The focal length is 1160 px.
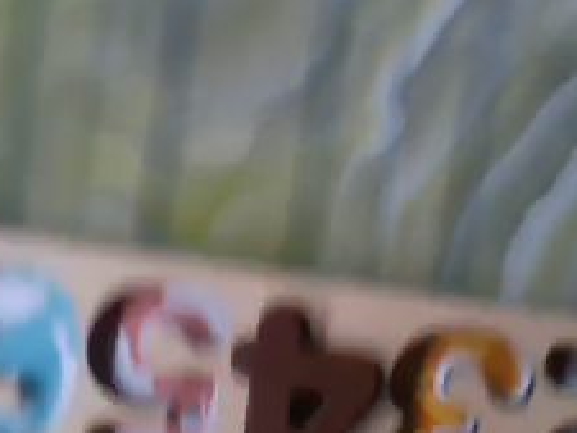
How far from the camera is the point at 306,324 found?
286mm

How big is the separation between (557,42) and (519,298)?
65mm

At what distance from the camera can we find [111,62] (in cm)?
29.8

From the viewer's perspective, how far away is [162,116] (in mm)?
297

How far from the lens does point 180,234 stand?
29.7 centimetres

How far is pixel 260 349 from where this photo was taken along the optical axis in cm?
28.5

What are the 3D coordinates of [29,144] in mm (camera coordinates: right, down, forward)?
(-66, -18, 301)

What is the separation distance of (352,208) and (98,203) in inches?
2.57

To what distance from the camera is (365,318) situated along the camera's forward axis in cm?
28.7

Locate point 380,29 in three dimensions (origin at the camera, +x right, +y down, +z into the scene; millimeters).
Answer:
(23, -47, 291)

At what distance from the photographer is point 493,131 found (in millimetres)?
289

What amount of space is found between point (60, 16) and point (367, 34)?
78 mm

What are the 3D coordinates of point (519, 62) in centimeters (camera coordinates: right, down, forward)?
(5.8, -3.8, 28.8)

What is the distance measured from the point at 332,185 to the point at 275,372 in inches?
1.95

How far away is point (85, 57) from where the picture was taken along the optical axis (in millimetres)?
299

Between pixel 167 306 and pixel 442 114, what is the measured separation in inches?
3.33

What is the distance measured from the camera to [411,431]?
0.288 m
